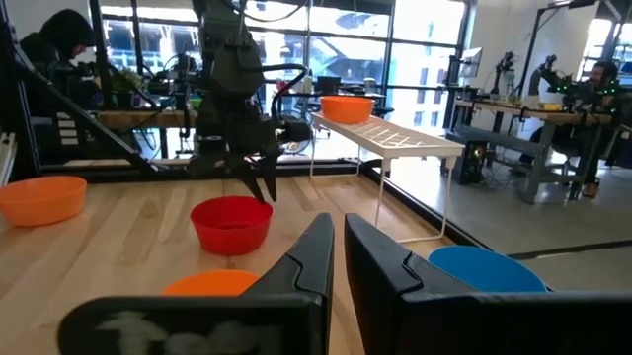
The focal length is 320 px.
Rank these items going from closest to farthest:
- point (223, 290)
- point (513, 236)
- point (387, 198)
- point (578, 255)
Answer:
point (223, 290) < point (387, 198) < point (578, 255) < point (513, 236)

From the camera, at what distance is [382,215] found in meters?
0.59

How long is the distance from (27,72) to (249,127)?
0.48 m

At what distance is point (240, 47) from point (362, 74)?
13.037 feet

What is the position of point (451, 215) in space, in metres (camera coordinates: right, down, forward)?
(1.185, 0.340, 2.773)

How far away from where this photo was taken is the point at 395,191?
68.4cm

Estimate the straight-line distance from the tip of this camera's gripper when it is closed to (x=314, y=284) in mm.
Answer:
49

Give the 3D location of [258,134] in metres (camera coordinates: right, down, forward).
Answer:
(-0.078, -0.058, 0.446)

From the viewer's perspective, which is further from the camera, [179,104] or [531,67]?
[531,67]

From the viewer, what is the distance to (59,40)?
1576 millimetres

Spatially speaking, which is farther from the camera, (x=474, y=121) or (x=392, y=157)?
(x=474, y=121)

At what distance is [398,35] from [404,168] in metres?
1.73

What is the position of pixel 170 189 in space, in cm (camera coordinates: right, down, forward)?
(-29.7, 2.8, 66.0)

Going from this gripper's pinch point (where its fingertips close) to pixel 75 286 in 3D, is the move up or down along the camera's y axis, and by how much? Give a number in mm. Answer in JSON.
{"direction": "down", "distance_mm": 108}

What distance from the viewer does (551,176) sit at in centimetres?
318.3

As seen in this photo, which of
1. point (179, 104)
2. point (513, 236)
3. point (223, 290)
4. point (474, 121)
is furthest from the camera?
point (474, 121)

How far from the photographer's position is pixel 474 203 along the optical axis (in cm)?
306.0

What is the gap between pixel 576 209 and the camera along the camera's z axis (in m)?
3.03

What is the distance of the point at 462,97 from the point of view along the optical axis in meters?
3.90

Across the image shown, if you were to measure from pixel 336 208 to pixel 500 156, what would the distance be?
376.4 centimetres

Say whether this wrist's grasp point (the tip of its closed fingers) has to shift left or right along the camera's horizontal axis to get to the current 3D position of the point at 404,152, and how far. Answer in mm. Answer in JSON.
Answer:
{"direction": "right", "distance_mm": 112}

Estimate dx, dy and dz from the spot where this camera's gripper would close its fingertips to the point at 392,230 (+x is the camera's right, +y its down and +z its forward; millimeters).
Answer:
(120, 72, 429)

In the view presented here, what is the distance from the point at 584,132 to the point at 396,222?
137.72 inches

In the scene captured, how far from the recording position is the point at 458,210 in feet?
9.45

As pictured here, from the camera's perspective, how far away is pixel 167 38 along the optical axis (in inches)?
123.84

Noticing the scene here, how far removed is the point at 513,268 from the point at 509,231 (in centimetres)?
254.5

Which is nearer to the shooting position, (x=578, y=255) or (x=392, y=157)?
(x=392, y=157)
